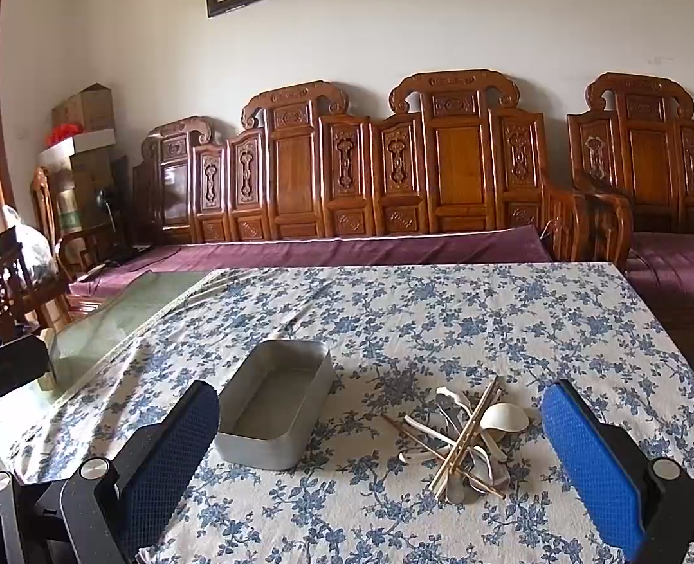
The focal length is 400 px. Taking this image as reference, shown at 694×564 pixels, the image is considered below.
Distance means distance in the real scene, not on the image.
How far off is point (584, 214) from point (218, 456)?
0.945 metres

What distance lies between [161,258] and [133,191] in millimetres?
586

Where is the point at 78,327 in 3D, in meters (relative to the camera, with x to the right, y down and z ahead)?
(-0.723, 0.122, 0.883)

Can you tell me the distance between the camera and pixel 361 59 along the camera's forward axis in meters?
1.501

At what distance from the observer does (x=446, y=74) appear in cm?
138.5

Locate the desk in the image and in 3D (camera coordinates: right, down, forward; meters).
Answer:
(513, 305), at (0.315, 0.045, 0.707)

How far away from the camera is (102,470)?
7.0 centimetres

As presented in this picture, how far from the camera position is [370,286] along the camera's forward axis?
2.886 feet

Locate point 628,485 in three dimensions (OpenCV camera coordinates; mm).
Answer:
(58, 44, 60)

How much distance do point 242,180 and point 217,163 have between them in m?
0.184

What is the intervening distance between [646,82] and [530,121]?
0.565 metres

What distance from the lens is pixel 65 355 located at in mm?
747

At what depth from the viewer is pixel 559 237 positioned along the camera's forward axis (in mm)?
1108

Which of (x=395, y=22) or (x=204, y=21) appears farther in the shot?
(x=204, y=21)

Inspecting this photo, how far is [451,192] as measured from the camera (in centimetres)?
148.9

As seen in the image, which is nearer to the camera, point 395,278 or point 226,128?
point 395,278

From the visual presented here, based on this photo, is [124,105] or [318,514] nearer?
[318,514]

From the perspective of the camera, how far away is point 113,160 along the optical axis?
203.9cm
